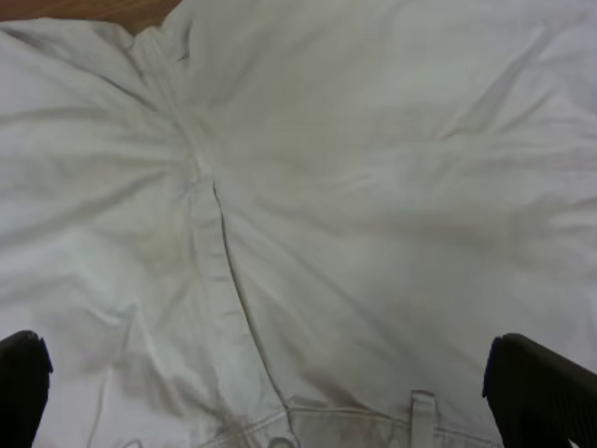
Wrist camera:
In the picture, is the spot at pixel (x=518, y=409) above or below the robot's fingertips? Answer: below
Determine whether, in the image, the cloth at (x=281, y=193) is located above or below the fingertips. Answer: above
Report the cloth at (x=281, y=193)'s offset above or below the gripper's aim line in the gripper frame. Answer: down 66 millimeters
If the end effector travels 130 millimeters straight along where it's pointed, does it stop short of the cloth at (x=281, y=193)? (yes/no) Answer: yes
